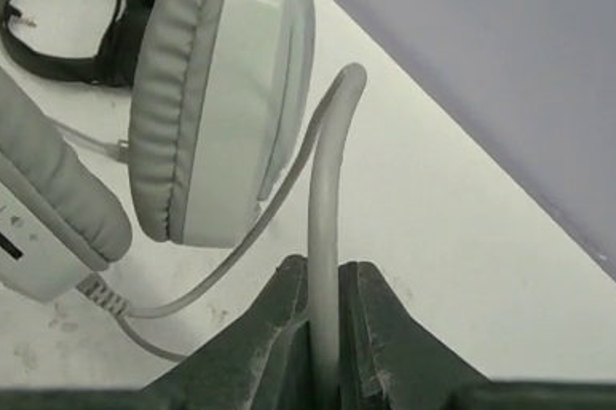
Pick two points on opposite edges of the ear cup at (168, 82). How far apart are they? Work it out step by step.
True size ~ 2.4 cm
Edge pixels: (136, 75), (204, 91)
Size in pixels = sqrt((204 - 136)**2 + (91 - 75)**2) = 70 px
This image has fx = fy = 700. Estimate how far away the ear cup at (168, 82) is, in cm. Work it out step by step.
Distance = focal length * true size / size in pixels = 700 * 2.4 / 70 = 24.0 cm
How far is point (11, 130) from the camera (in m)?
0.215
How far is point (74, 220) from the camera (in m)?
0.225
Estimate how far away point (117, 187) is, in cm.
55.3
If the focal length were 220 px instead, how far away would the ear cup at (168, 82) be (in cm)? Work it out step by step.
Distance = focal length * true size / size in pixels = 220 * 2.4 / 70 = 7.5 cm
